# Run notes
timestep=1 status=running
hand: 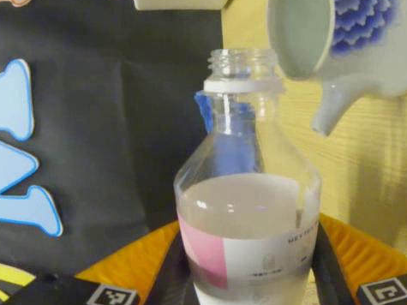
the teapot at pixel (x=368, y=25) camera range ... 0.072 meters.
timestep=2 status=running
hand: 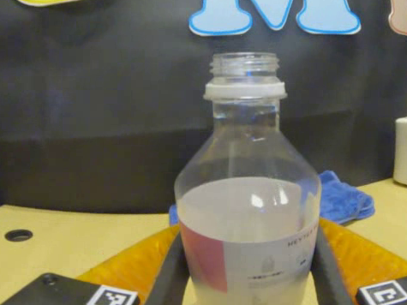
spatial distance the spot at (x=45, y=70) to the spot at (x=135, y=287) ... 0.539 meters.
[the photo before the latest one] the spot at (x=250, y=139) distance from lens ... 0.098 meters.
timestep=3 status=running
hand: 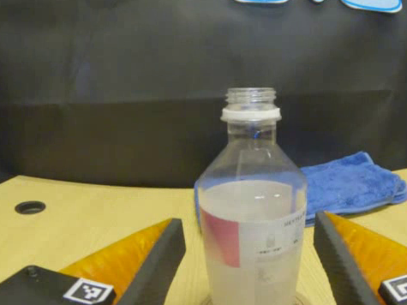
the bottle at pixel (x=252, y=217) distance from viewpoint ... 0.139 meters.
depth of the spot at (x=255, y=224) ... 0.139 meters.
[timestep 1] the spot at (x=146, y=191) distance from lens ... 0.526 meters.
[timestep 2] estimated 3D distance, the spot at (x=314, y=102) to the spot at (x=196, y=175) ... 0.504 meters.
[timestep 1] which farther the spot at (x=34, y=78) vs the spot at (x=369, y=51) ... The spot at (x=34, y=78).
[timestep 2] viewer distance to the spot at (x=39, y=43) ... 0.457 meters.
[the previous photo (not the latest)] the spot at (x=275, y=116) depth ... 0.100 meters.
